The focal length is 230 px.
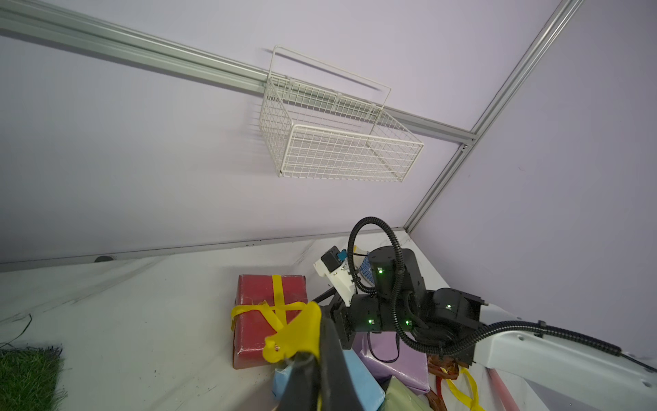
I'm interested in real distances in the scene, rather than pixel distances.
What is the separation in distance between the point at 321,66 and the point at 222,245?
45.4 cm

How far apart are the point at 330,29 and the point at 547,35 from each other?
62.6cm

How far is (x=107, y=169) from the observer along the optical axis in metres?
0.392

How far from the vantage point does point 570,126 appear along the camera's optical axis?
0.583 metres

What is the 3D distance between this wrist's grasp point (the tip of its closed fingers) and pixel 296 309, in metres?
0.380

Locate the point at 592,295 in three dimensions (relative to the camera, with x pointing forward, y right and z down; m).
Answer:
(0.552, 0.647, 0.208)

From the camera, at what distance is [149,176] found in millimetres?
427

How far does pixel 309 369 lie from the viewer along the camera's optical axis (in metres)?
0.069

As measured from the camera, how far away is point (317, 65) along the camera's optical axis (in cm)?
42.2

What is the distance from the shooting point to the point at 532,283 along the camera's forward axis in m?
0.646

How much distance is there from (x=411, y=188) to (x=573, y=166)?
0.403 metres

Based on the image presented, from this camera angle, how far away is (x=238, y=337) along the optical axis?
382mm

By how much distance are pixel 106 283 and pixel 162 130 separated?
0.294 metres

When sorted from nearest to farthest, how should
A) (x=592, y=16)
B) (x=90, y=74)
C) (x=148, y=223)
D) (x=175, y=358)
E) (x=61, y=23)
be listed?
(x=61, y=23) → (x=90, y=74) → (x=175, y=358) → (x=148, y=223) → (x=592, y=16)

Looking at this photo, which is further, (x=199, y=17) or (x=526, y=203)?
(x=526, y=203)

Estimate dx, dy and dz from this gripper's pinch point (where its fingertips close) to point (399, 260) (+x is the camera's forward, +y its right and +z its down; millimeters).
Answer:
(247, 113, 30)

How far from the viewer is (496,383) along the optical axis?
550mm

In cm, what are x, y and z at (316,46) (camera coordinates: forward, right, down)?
(40.2, -1.1, -25.5)

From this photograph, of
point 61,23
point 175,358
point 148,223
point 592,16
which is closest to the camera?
point 61,23

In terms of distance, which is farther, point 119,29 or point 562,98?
point 562,98

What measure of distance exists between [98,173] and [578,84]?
1054mm

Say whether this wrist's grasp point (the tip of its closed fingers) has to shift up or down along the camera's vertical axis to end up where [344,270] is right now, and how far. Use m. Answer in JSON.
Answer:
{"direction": "down", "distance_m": 0.062}

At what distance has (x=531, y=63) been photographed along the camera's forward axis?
63.6 cm

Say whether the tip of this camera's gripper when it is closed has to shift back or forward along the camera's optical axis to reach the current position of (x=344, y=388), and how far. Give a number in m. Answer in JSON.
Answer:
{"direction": "back", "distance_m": 0.033}

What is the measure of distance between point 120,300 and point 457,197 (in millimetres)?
959

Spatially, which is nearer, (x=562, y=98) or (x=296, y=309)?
(x=296, y=309)

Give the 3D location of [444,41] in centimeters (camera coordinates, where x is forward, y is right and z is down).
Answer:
(50.2, 26.5, -32.9)
